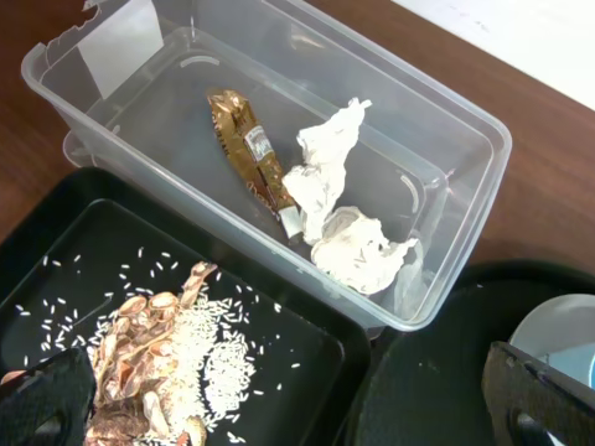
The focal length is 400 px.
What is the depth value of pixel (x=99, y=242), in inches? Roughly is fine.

13 inches.

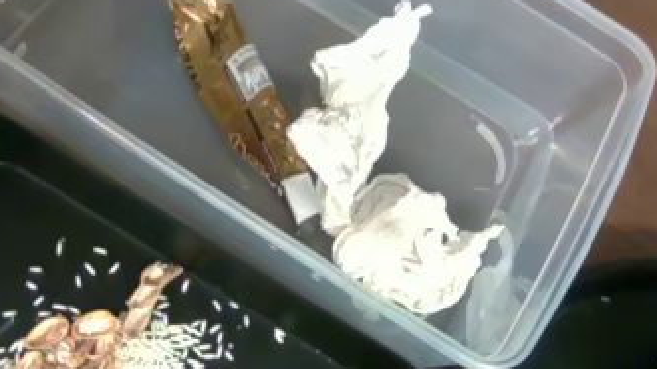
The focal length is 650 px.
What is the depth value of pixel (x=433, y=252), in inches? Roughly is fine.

13 inches.

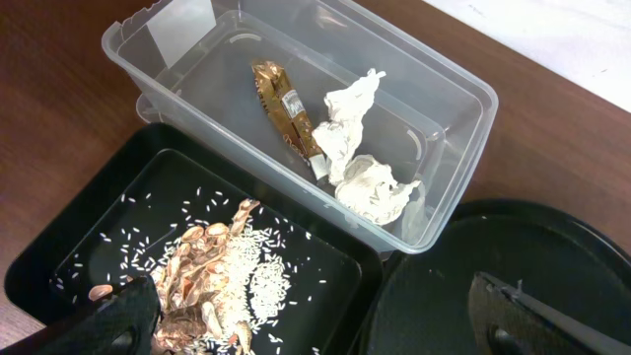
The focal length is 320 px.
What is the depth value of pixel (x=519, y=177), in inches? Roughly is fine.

16 inches.

